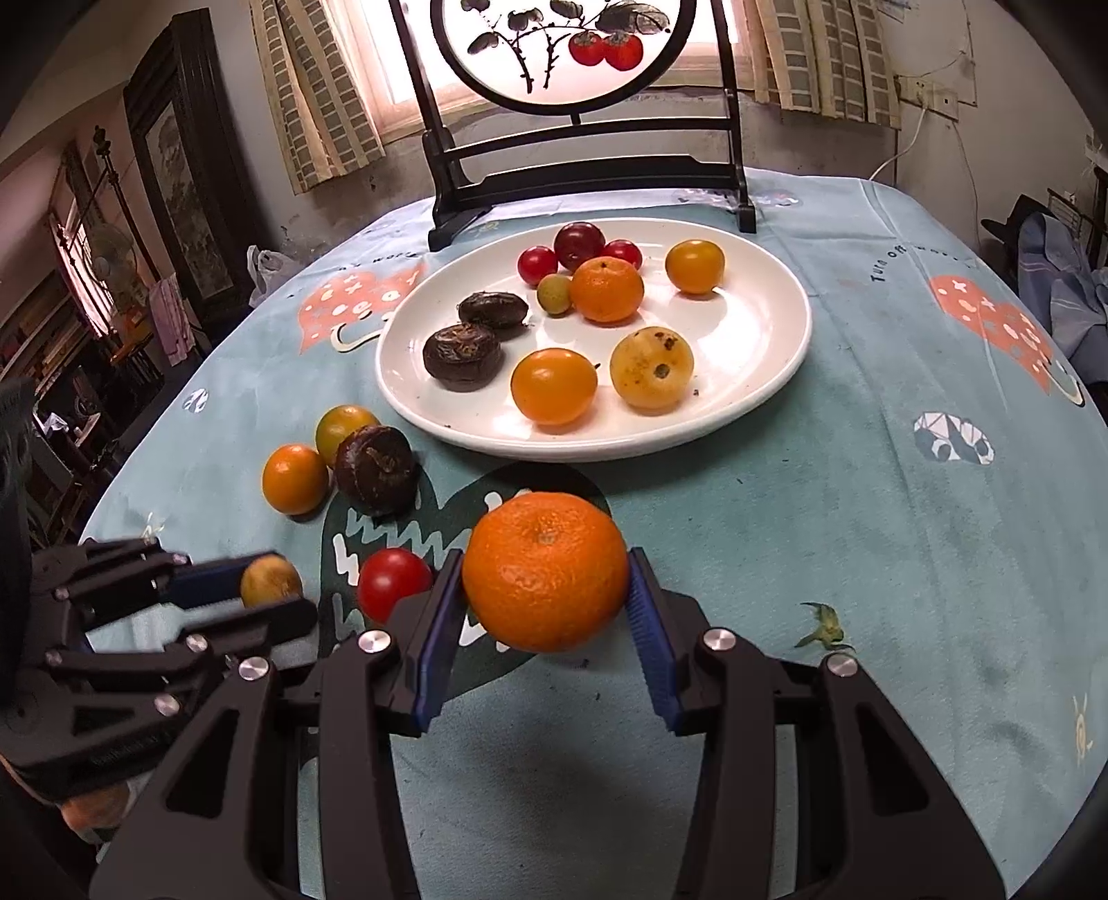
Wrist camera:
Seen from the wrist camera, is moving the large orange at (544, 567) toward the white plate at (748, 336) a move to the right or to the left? Right
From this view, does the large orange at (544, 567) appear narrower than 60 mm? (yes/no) Yes
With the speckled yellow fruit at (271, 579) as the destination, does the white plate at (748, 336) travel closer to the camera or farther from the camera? Closer
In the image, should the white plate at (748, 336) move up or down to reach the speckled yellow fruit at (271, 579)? Down
